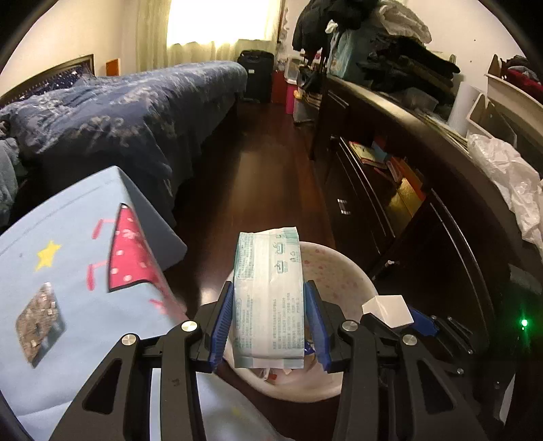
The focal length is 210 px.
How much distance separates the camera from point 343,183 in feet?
2.578

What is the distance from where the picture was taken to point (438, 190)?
0.952 feet

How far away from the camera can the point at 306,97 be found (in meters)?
1.544

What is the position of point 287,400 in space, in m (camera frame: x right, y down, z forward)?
(0.021, 0.176, 0.168)

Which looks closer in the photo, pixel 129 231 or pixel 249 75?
pixel 129 231

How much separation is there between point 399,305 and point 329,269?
15.8 cm

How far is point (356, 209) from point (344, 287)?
429 mm

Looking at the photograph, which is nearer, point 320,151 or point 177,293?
point 177,293

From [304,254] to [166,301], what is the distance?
8.56 inches

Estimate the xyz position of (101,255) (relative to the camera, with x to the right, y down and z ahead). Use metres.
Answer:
(-0.168, 0.022, 0.161)

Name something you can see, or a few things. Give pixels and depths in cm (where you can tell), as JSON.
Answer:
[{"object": "dark blue quilt", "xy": [118, 115], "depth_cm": 35.2}, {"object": "light blue cloth", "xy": [68, 237]}, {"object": "white box", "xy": [387, 310], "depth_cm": 15.7}, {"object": "silvery foil wrapper", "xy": [39, 322]}, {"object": "bright curtained window", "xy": [221, 20]}, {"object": "long dark cabinet", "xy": [424, 203], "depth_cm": 33.4}]

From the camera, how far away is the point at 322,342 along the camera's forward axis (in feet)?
0.236

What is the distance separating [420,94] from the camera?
400mm

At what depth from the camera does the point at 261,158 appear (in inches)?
52.35

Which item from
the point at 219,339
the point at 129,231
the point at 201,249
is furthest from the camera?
the point at 201,249

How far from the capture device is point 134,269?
0.521 ft

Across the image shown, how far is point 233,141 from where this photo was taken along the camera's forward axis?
4.815 ft

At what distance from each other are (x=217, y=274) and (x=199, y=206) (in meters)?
0.385
